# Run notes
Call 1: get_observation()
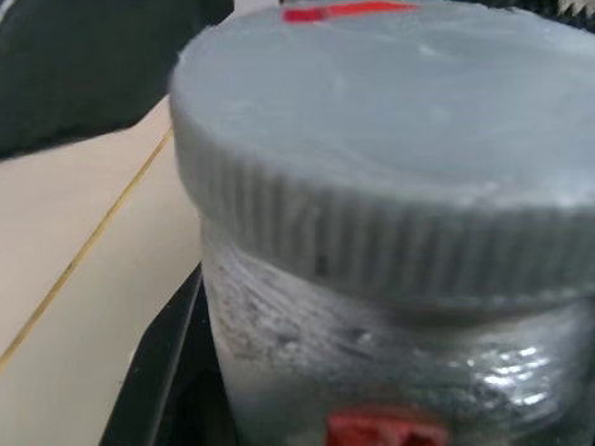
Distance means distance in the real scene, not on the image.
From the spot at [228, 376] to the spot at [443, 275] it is three centimetres.
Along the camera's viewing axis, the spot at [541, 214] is four centimetres out.
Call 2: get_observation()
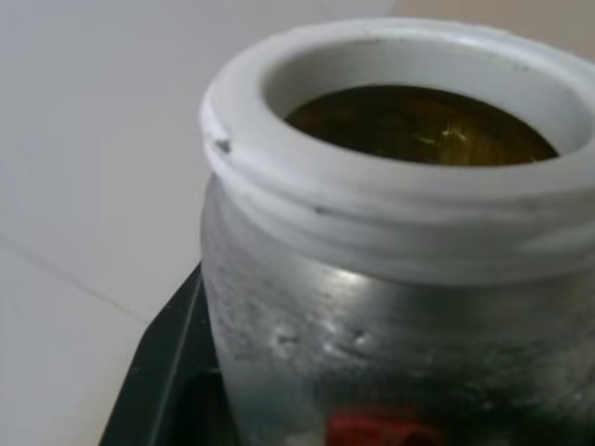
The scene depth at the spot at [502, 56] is six centimetres.
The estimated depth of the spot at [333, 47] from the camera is six centimetres.
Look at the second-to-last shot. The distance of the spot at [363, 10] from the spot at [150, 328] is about five centimetres.
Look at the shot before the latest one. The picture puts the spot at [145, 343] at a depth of seven centimetres.
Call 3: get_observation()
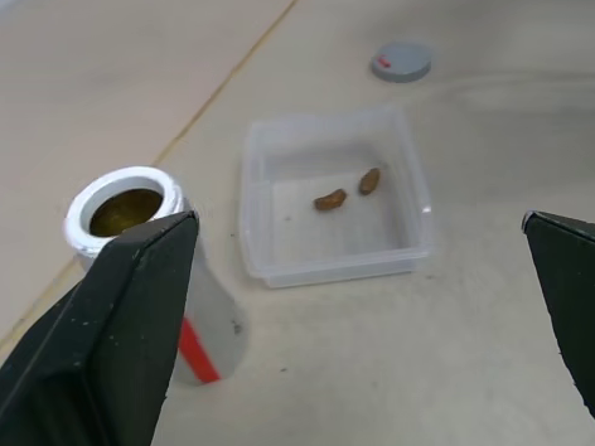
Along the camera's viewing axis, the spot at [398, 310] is twenty-five centimetres out.
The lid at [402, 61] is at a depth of thirty-nine centimetres.
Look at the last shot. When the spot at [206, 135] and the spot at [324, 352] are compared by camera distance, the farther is the spot at [206, 135].
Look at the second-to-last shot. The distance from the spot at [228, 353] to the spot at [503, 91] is five centimetres.
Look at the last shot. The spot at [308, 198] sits thirty-one centimetres from the camera.
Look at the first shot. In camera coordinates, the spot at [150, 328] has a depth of seven centimetres.
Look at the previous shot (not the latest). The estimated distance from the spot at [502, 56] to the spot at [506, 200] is two centimetres.
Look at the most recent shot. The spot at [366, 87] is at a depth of thirty-eight centimetres.
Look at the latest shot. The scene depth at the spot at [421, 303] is twenty-five centimetres.
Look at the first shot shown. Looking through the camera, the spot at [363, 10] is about six centimetres away.
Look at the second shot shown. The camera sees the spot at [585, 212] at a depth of seven centimetres.
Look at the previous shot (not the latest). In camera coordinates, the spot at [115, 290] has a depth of fifty-two centimetres.
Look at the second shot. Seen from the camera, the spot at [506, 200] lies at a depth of six centimetres.
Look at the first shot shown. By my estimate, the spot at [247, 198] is five centimetres from the camera.
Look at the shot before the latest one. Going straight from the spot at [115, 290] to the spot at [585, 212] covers fifty-one centimetres.
